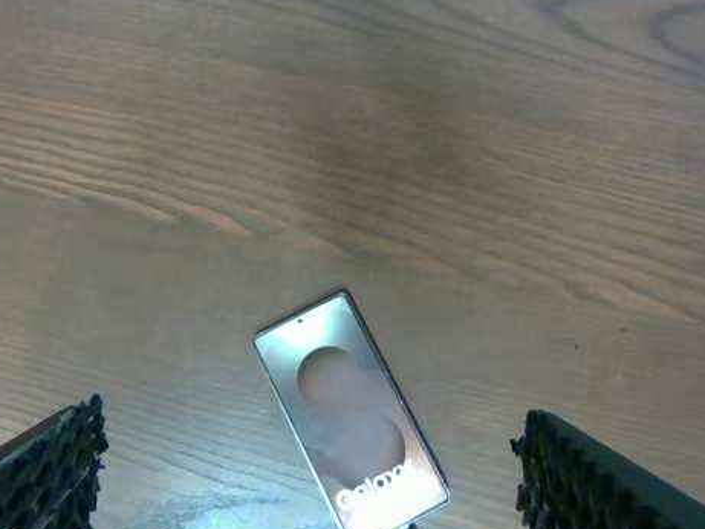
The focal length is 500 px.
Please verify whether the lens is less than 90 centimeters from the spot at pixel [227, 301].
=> Yes
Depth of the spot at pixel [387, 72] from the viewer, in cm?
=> 41.4 centimeters
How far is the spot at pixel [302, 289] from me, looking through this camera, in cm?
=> 37.6 centimeters
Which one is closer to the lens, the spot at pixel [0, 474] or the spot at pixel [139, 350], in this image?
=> The spot at pixel [0, 474]
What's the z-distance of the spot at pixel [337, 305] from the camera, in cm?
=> 36.5 centimeters
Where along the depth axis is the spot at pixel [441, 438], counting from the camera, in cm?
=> 36.4 centimeters
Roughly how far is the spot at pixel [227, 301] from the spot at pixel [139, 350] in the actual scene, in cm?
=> 7.3 centimeters
